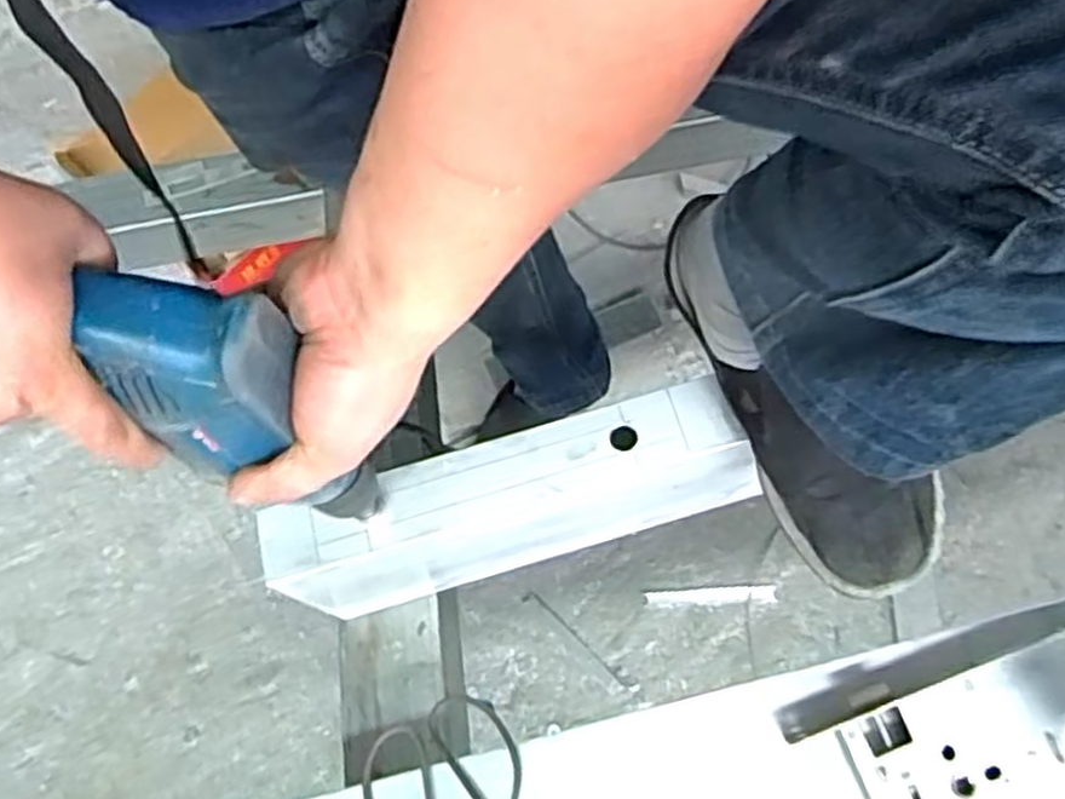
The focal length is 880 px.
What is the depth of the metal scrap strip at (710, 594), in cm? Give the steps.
Opposite edges: (645, 601), (776, 593)
Real span ≈ 15.9 cm
Span in pixels = √((776 − 645)² + (601 − 593)²) = 131 px
Depth = focal length × real span ÷ span in pixels = 880 × 15.9 ÷ 131 = 106.8 cm
